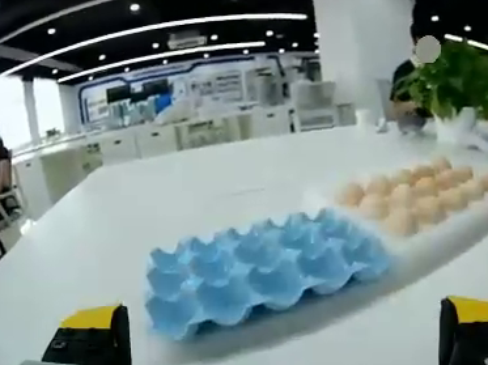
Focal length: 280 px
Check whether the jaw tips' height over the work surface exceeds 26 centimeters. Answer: No
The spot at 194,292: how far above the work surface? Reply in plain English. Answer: It's 3.7 centimeters up.
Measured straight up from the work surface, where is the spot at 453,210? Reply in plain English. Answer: It's 3.3 centimeters up.
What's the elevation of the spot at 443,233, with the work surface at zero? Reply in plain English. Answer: It's 2.6 centimeters up.
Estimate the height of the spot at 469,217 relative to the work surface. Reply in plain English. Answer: Its height is 2.6 centimeters.
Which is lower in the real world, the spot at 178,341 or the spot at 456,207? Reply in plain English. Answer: It's the spot at 178,341.
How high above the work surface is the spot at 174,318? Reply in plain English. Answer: Its height is 2.0 centimeters.
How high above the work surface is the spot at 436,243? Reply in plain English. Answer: It's 1.8 centimeters up.
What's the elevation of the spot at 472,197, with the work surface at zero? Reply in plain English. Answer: Its height is 3.6 centimeters.
